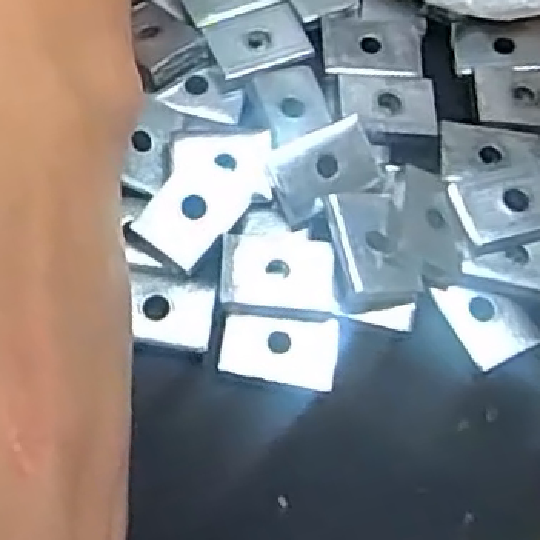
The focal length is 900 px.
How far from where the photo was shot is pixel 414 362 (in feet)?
0.74

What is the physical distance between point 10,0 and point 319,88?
0.09 m

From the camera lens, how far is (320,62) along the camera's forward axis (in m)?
0.25

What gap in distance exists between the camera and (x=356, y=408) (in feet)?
0.73

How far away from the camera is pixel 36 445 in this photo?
14.2 cm

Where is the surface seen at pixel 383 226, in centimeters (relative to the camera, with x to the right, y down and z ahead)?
(2.9, -1.1, 22.9)

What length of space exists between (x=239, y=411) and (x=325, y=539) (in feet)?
0.12

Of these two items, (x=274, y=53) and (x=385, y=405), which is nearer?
(x=385, y=405)

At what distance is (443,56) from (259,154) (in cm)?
6.8

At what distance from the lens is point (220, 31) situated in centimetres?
25.3

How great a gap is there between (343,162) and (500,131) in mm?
47

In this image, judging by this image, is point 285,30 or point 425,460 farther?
point 285,30

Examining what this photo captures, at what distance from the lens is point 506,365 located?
0.751ft

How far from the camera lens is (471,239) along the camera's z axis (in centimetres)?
23.2

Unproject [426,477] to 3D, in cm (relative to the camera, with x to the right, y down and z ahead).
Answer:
(3.7, 4.9, 21.6)

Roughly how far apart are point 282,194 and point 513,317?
0.07 metres

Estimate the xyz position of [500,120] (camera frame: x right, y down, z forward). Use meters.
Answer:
(0.063, -0.041, 0.251)

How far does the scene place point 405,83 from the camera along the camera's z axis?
252 mm

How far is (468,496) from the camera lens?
21.4 cm

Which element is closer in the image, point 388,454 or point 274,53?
point 388,454
